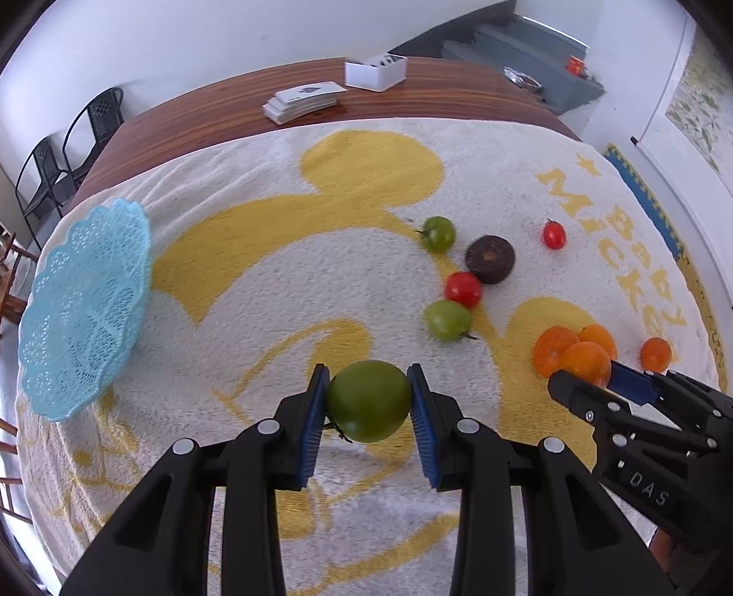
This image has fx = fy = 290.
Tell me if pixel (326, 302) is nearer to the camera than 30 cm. Yes.
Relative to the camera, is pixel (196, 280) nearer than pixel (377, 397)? No.
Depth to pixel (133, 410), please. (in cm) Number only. 15.8
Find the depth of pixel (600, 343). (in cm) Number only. 16.5
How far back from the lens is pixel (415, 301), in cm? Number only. 21.0
